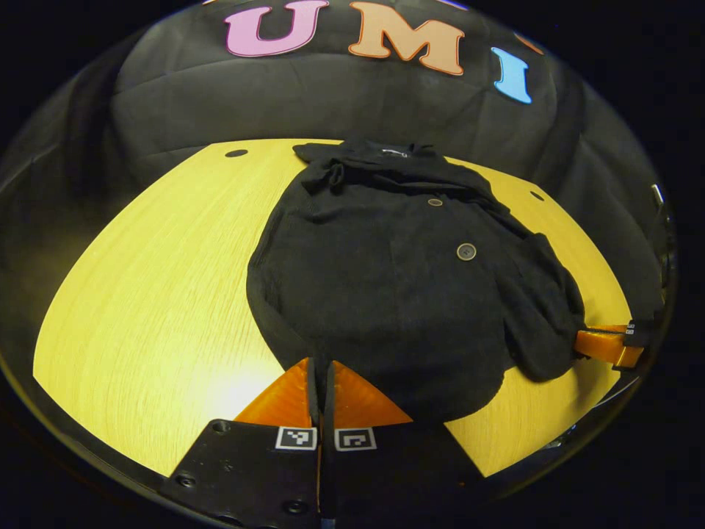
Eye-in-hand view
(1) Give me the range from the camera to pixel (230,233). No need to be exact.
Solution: Maybe 23 cm.
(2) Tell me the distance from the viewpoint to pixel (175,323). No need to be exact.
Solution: Roughly 15 cm from the viewpoint.
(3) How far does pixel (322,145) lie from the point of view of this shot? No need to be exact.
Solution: Close to 43 cm.
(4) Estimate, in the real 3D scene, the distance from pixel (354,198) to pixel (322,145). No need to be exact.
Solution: My estimate is 23 cm.
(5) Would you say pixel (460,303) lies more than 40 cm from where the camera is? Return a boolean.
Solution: false
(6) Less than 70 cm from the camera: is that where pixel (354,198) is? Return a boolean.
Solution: true
